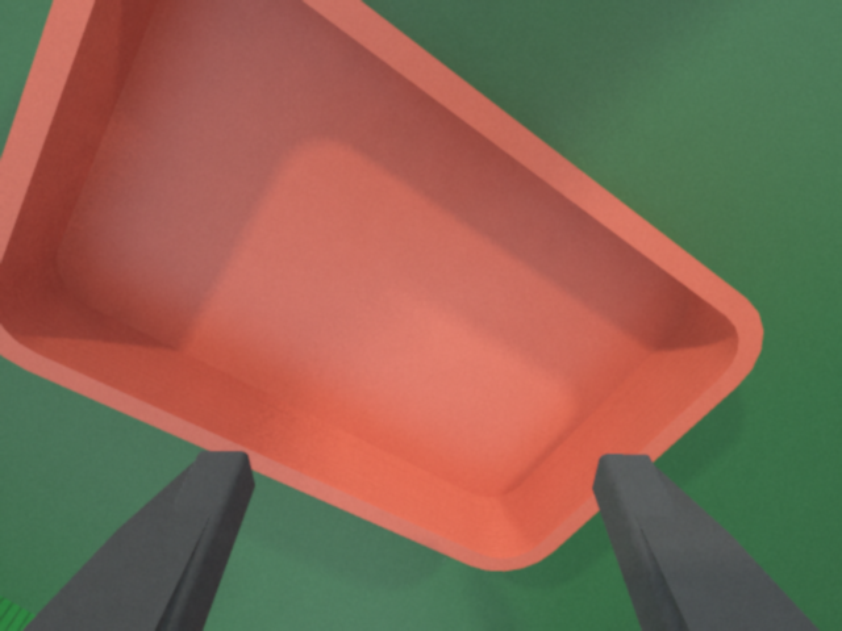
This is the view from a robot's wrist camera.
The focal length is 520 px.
In the eye-in-hand camera, the up/down gap between the gripper's aim and the point at (257, 523) is 0.11 metres down.
In the eye-in-hand camera, the up/down gap between the gripper's aim and the point at (676, 17) is 0.08 metres up.
With respect to the fingers, the point at (676, 17) is located on the right.
Straight-line range from the fingertips to the tray near (345, 270): 0.08 metres.
